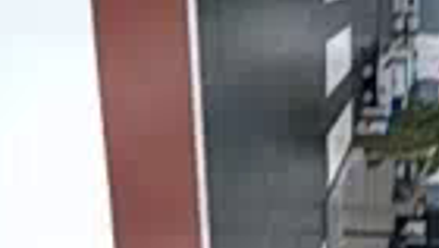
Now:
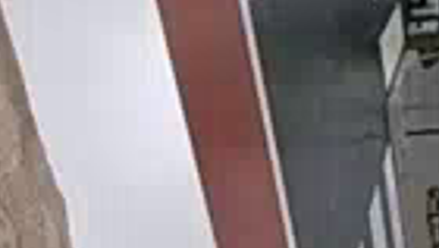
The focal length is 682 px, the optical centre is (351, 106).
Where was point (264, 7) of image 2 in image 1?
[217, 91]
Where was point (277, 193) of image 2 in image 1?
out of view
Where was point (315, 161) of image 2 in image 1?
out of view
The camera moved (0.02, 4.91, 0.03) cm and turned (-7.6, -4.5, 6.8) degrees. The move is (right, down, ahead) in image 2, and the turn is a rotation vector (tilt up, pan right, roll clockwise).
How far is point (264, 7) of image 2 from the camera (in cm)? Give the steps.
In image 1: (217, 91)
Lens distortion: small
Corrected for the turn = (217, 91) rotated by (7.6, 4.5, -6.8) degrees = (265, 13)
Parallax in y = 13 - 7 = 6 px, too small to triangulate
Depth ≈ 349.5 cm
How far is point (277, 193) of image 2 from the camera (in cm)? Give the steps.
In image 1: out of view, so can't triangulate
Depth ≈ 350.3 cm
